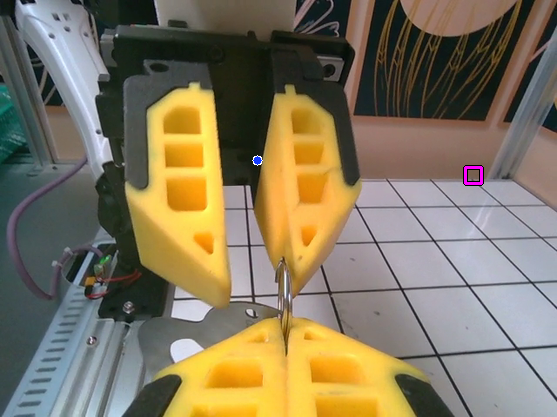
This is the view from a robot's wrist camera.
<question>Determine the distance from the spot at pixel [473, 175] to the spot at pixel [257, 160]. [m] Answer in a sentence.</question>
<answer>The Euclidean distance from the spot at pixel [473, 175] to the spot at pixel [257, 160] measures 0.844 m.</answer>
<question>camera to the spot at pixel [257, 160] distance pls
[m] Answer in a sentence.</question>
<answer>Relative to the camera, the spot at pixel [257, 160] sits at a depth of 0.148 m.</answer>
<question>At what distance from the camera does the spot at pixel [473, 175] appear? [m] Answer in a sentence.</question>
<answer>Seen from the camera, the spot at pixel [473, 175] lies at a depth of 0.835 m.</answer>
